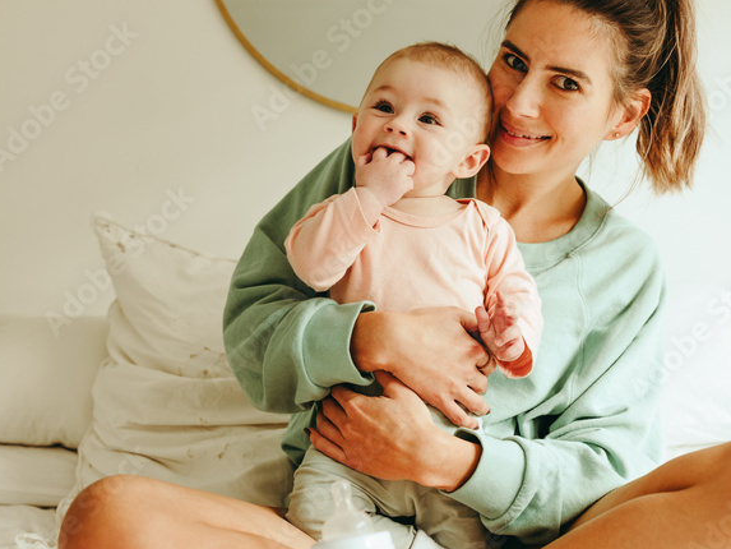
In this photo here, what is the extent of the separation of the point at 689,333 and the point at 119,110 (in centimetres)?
141

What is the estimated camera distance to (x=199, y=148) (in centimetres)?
209

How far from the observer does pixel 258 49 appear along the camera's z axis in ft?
6.79

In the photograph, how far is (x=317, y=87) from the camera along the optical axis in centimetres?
208

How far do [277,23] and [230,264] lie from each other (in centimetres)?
66

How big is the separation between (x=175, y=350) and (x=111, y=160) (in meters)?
0.70

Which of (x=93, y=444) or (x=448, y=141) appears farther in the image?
(x=93, y=444)

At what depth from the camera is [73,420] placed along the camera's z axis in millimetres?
1642

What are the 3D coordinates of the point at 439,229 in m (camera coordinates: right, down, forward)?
(0.09, -0.06, 1.07)

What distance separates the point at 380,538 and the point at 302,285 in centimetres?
50

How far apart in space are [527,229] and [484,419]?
0.32m

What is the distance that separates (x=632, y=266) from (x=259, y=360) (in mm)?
553

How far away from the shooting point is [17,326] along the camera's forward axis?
6.03 feet

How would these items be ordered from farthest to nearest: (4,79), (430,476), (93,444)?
1. (4,79)
2. (93,444)
3. (430,476)

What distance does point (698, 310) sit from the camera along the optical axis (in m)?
1.89

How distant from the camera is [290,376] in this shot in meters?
1.05

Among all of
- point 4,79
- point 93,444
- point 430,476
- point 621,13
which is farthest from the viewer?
point 4,79

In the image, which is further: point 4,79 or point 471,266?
point 4,79

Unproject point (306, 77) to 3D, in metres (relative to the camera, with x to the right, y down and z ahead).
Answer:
(-0.14, -0.47, 2.07)

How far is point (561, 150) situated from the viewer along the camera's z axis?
47.6 inches

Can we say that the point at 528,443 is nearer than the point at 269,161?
Yes

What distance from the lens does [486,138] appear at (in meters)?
1.18

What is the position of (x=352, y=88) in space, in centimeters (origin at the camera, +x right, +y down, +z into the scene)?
(-3, -44, 207)
